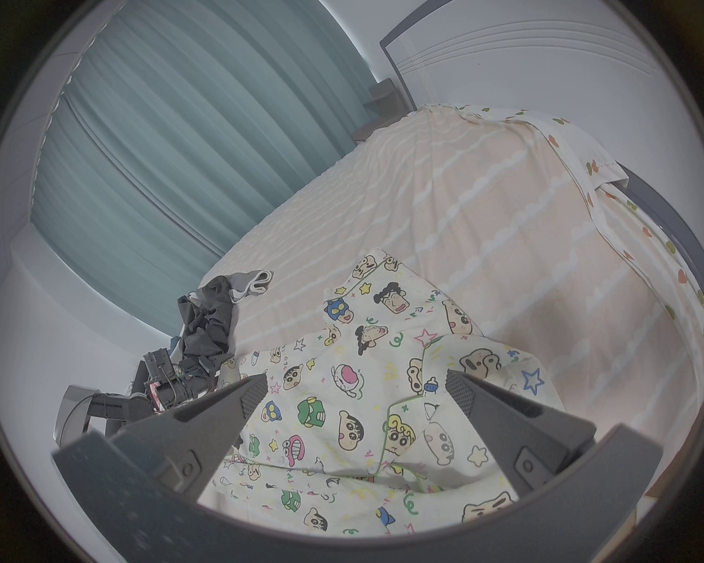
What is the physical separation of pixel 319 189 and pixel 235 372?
2.624ft

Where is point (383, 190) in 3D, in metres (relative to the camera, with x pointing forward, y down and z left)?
(0.457, -0.234, -0.083)

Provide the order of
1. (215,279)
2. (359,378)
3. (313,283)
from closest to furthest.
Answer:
(359,378) → (313,283) → (215,279)

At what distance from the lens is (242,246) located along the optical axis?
107.0 centimetres

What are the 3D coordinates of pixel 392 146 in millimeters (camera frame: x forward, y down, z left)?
(443, -365, -113)

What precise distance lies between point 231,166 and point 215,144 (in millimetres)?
190

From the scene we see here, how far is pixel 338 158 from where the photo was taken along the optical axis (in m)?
1.23

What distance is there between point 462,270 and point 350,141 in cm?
140.9

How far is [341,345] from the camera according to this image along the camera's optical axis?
0.930 ft

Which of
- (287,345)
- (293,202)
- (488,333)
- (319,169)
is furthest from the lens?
(319,169)

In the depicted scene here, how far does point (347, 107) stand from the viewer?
1.03 m

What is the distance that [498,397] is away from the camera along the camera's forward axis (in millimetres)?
52

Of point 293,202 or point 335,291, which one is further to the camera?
point 293,202

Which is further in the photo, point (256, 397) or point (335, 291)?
point (335, 291)

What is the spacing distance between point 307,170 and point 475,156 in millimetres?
1266

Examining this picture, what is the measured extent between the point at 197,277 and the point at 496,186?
6.653 ft

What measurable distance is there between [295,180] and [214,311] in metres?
1.09

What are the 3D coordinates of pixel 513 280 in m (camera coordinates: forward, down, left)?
(0.176, -0.002, -0.185)

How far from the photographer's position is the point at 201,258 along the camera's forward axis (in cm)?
136.6

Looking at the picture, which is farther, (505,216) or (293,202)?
(293,202)

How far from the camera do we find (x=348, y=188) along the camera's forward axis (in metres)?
0.63

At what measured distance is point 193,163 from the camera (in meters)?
0.93

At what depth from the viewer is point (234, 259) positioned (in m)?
1.03
